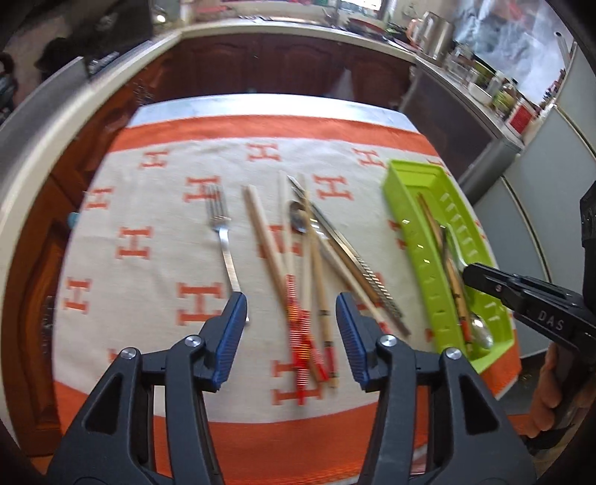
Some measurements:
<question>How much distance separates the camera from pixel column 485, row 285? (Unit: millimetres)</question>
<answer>129</answer>
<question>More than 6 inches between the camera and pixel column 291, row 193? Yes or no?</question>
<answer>Yes</answer>
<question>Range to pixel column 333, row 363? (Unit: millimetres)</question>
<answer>194</answer>
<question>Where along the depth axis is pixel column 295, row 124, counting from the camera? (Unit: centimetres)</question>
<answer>38.3</answer>
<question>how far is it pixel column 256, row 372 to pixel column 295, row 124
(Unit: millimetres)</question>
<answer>385</answer>
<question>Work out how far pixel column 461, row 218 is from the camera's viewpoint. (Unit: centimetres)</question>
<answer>28.1</answer>
